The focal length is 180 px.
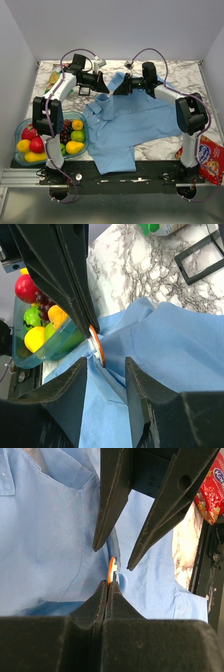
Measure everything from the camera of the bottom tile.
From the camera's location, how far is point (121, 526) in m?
0.36

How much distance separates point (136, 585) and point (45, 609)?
0.690ft

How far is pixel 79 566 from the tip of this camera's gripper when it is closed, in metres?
0.05

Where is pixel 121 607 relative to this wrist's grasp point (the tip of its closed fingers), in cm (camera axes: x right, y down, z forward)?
(0.7, 0.3, -5.8)

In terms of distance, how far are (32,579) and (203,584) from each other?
471 millimetres

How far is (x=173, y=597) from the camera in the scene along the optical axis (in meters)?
0.39

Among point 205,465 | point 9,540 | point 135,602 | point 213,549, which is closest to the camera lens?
point 205,465

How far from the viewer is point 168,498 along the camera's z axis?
12.2cm

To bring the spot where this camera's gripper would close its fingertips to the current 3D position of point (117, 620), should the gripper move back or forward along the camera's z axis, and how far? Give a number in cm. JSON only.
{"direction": "back", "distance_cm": 11.5}

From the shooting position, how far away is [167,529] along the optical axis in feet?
0.58

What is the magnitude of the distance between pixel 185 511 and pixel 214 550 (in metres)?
0.45

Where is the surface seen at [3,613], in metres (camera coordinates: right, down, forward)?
(-0.132, 0.065, 0.224)

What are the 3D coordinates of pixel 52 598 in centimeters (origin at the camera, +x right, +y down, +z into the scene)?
(-5.6, 3.6, 17.4)

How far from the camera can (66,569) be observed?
18.3 centimetres

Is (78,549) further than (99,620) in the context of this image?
Yes

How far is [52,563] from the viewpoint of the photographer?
0.19 meters

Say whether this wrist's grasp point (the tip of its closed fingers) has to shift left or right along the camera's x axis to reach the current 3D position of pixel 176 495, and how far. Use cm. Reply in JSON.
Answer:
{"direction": "right", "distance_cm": 4.5}

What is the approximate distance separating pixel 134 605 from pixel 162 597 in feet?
0.23

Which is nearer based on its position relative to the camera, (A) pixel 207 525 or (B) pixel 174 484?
(B) pixel 174 484

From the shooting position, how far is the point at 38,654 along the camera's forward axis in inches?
1.19

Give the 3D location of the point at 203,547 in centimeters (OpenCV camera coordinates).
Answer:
(27.2, -3.7, 53.1)

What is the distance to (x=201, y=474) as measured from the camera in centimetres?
12.4

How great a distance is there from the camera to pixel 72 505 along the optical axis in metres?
0.20

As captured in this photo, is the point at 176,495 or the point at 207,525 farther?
the point at 207,525

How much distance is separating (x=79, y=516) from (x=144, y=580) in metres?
0.22

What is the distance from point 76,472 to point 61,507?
4.9 centimetres

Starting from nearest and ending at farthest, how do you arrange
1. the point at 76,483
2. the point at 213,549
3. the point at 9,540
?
the point at 76,483, the point at 9,540, the point at 213,549
